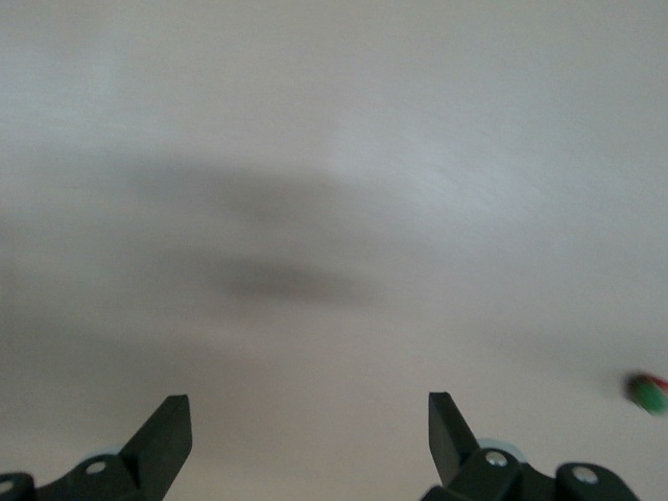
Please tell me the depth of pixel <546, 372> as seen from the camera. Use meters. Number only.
0.373

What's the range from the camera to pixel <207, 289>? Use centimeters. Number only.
37.6

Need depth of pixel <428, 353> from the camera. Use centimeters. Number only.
37.6

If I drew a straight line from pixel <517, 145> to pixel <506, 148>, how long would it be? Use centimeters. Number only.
0.9

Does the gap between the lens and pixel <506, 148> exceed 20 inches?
nope

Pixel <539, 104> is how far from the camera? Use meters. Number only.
0.328

